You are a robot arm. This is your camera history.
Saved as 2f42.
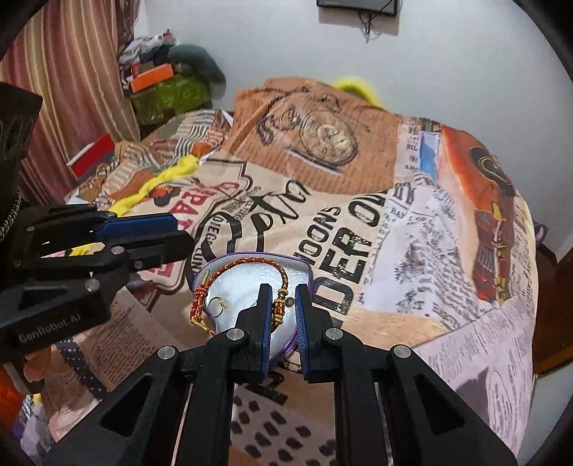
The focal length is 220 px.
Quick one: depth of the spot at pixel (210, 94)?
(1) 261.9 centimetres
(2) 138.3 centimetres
(2) 138.3 centimetres
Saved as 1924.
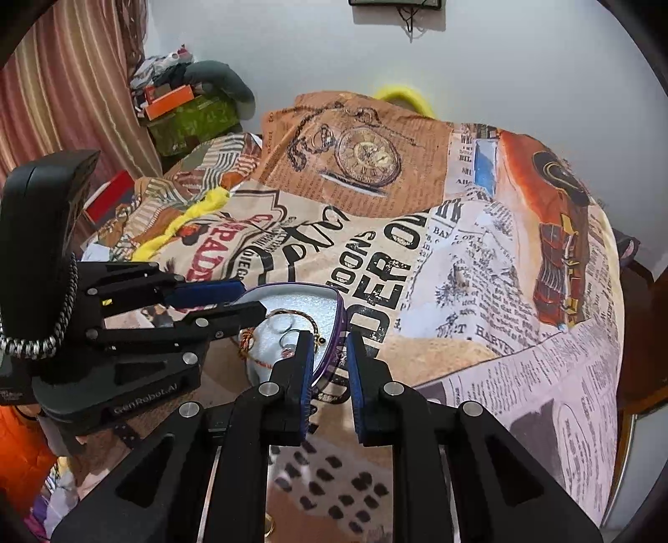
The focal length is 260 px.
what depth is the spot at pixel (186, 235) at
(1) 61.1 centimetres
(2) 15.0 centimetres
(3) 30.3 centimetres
(3) 30.3 centimetres
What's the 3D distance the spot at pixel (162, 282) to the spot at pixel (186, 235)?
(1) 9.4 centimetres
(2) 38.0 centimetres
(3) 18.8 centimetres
(3) 18.8 centimetres
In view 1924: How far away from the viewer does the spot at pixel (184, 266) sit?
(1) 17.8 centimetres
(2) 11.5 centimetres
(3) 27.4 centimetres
(3) 27.4 centimetres
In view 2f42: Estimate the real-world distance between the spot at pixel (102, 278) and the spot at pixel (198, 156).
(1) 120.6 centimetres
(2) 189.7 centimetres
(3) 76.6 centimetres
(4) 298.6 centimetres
(3) 76.6 centimetres
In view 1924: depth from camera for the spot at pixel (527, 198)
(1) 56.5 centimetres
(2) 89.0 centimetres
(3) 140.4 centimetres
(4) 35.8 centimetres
(4) 35.8 centimetres
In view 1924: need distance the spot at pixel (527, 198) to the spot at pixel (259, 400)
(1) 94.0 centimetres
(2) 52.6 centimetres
(2) 52.6 centimetres
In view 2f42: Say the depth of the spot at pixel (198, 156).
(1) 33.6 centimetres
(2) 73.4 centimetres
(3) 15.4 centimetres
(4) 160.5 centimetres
(2) 73.4 centimetres
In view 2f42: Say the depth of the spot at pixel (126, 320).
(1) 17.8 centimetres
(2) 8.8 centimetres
(1) 17.8 centimetres
